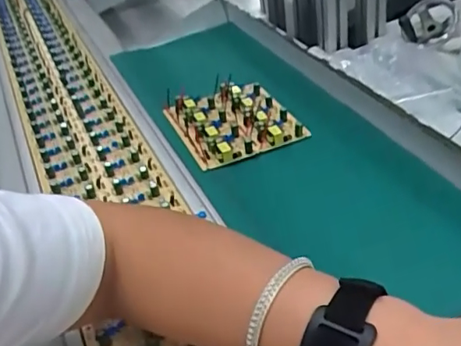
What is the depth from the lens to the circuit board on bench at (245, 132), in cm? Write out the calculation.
Opposite edges: (163, 110), (310, 135)
Actual span parallel to the image plane ≈ 16.4 cm
Span in the image = √((310 − 163)² + (135 − 110)²) = 149 px
Focal length ≈ 530 px
Distance from the camera = focal length × actual span / span in the image = 530 × 16.4 / 149 = 58.3 cm
